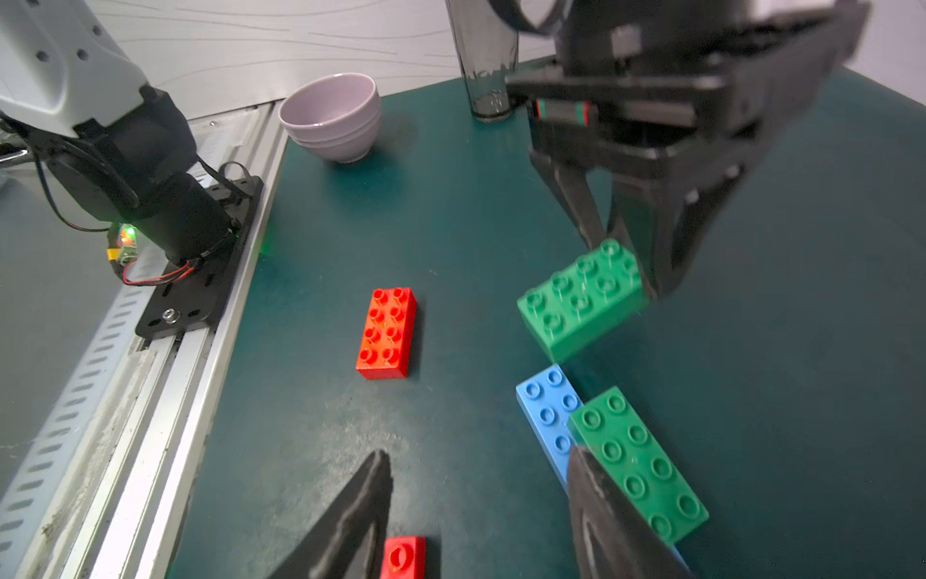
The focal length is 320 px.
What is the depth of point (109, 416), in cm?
25.5
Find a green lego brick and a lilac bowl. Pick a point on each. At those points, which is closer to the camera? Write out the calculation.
Green lego brick: pixel (605, 425), depth ≈ 17.9 cm
Lilac bowl: pixel (339, 97), depth ≈ 43.1 cm
Depths: 17.9 < 43.1
Answer: green lego brick
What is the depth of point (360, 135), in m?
0.382
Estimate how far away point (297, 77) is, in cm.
53.1
